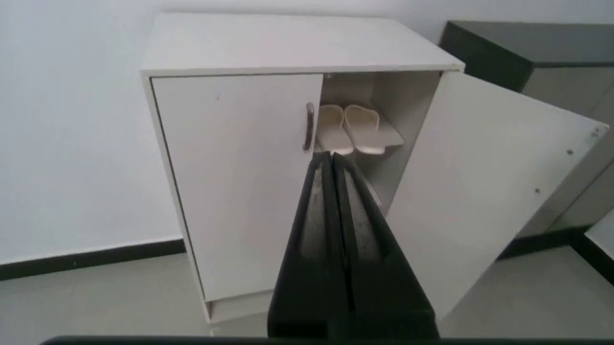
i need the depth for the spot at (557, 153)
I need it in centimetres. About 47.2 centimetres.
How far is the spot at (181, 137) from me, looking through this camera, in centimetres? About 45.2 centimetres.
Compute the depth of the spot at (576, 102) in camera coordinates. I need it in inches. About 25.8 inches.
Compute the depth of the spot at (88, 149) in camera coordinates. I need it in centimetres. About 72.1 centimetres.
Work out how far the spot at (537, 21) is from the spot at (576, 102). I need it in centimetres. About 28.6 centimetres.
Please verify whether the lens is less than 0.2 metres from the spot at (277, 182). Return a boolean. False
